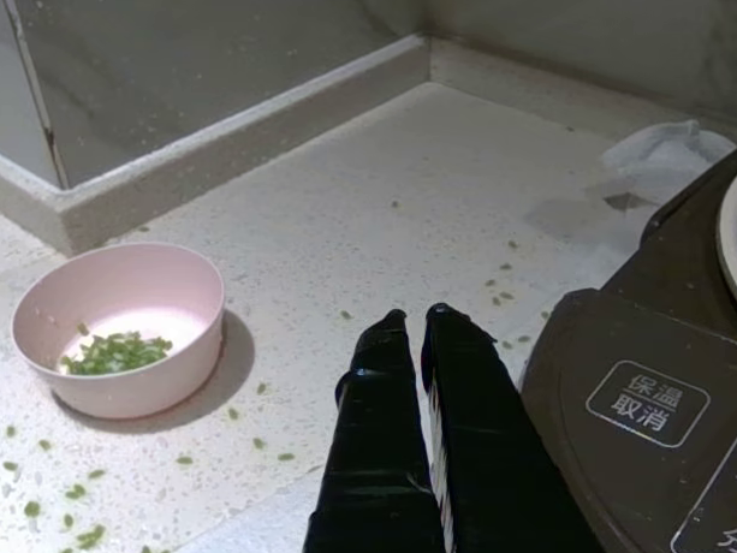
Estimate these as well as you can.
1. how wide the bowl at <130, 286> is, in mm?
approximately 120 mm
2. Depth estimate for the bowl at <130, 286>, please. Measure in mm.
approximately 477 mm
